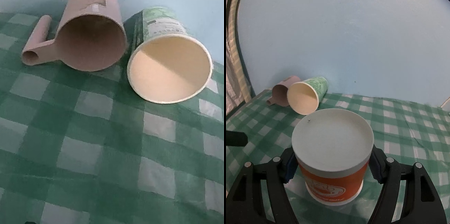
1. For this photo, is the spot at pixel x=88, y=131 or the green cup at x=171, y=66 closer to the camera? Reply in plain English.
Depth-wise, of the spot at pixel x=88, y=131 and the green cup at x=171, y=66, the nearer is the spot at pixel x=88, y=131.
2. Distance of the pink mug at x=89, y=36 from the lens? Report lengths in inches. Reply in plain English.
Along the camera's viewing axis, the pink mug at x=89, y=36 is 10.5 in out.
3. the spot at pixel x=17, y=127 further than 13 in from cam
No.
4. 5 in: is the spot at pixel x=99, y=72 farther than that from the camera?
Yes.
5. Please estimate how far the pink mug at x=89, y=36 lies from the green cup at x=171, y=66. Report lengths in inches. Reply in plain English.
The Euclidean distance from the pink mug at x=89, y=36 to the green cup at x=171, y=66 measures 4.0 in.
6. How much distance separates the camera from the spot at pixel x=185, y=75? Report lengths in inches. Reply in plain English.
The distance from the camera to the spot at pixel x=185, y=75 is 9.6 in.
